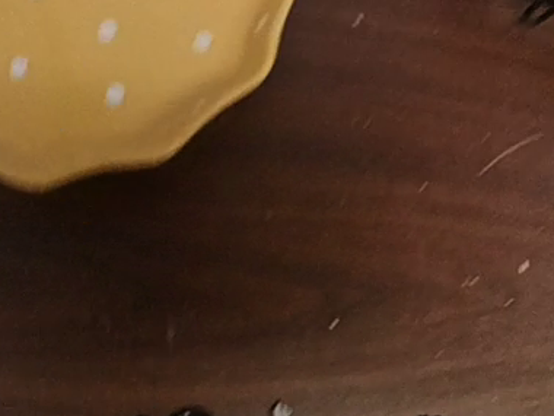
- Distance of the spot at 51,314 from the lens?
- 17 cm
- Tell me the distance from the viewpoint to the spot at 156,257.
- 19 cm
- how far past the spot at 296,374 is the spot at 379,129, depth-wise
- 3 cm
